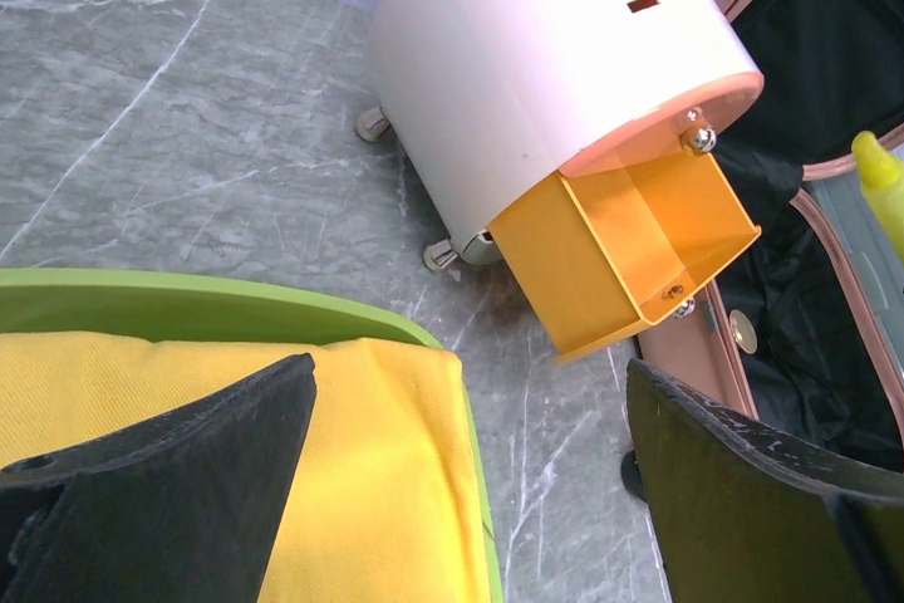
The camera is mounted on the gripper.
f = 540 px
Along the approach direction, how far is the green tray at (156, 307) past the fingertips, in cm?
7.7

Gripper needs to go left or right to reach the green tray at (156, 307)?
left

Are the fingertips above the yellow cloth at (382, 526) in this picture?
yes

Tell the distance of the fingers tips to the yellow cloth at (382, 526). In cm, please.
15.8

